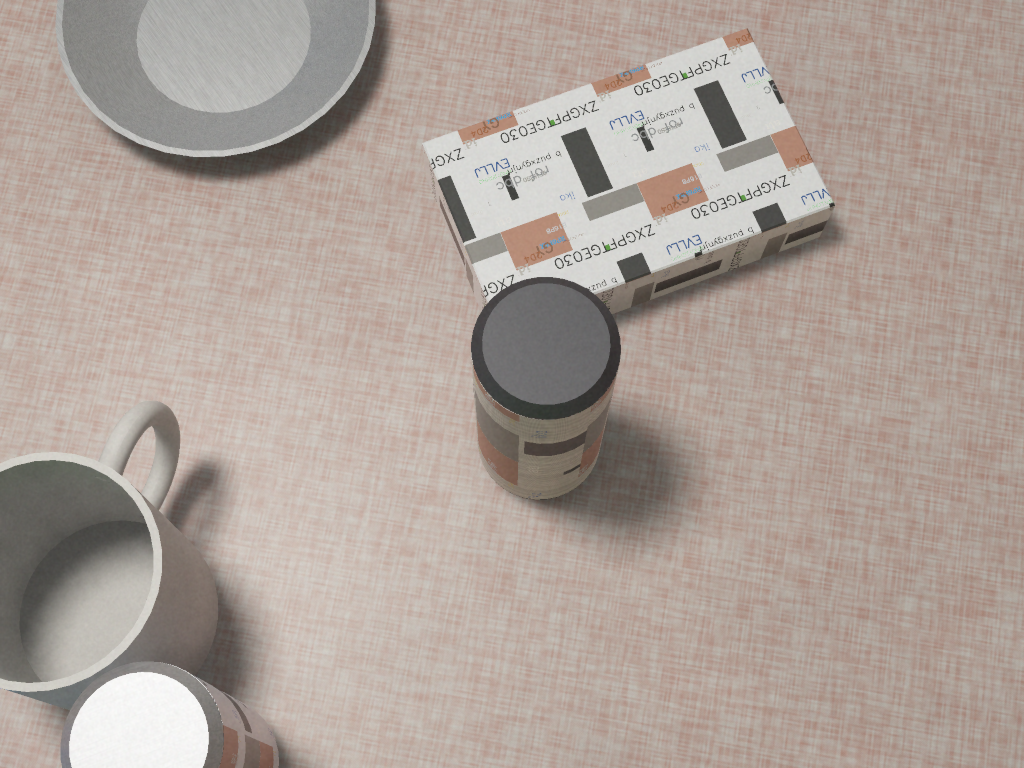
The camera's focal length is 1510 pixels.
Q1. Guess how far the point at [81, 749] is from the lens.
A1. approximately 48.6 cm

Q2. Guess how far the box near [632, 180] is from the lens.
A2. approximately 65.2 cm

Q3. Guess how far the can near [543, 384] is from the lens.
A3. approximately 52.3 cm

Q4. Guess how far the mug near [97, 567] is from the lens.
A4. approximately 63.5 cm

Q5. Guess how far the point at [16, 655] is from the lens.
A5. approximately 60.9 cm

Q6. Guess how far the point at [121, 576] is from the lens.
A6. approximately 63.4 cm

